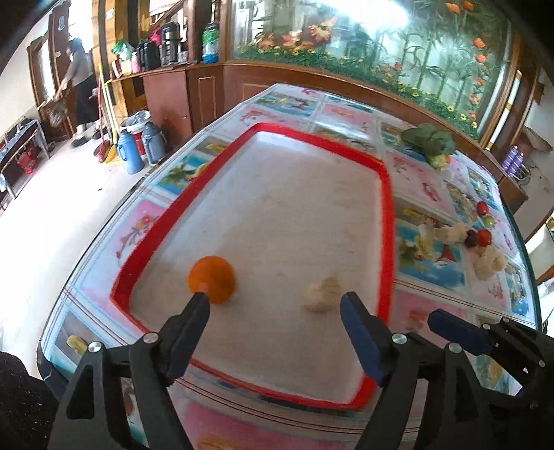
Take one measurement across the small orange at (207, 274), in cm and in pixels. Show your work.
True span ≈ 3.4 cm
Endpoints: (192, 266), (234, 290)
Span in the image = √((234 - 192)² + (290 - 266)²) = 48 px
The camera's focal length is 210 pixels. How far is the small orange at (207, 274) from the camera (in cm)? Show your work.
Distance from the camera = focal length · true span / span in the image = 210 · 3.4 / 48 = 14.9 cm
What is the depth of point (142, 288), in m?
0.152
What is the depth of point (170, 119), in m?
1.234
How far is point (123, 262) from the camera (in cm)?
16.4
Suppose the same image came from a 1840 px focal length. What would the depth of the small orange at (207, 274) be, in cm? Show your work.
Distance from the camera = focal length · true span / span in the image = 1840 · 3.4 / 48 = 130.3 cm
